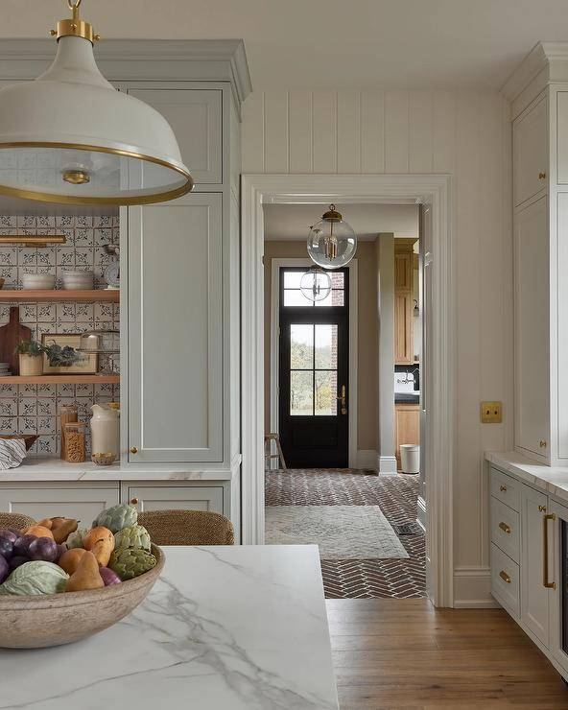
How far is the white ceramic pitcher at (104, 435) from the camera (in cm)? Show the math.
Edges: (104, 404), (104, 455)
Real size ≈ 24.3 cm
Size in the image = 455 - 404 = 51 px
Focal length ≈ 690 px
Depth = focal length × real size / size in the image = 690 × 24.3 / 51 = 328.8 cm
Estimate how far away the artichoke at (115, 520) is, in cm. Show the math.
Edges: (92, 526), (137, 507)
Real size ≈ 10.9 cm
Size in the image = √((137 - 92)² + (526 - 507)²) = 49 px
Depth = focal length × real size / size in the image = 690 × 10.9 / 49 = 153.5 cm
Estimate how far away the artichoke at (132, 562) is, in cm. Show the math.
Edges: (109, 564), (156, 564)
Real size ≈ 9.5 cm
Size in the image = 156 - 109 = 47 px
Depth = focal length × real size / size in the image = 690 × 9.5 / 47 = 139.5 cm
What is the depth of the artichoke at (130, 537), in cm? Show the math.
Edges: (114, 536), (150, 536)
Real size ≈ 7.5 cm
Size in the image = 150 - 114 = 36 px
Depth = focal length × real size / size in the image = 690 × 7.5 / 36 = 143.8 cm
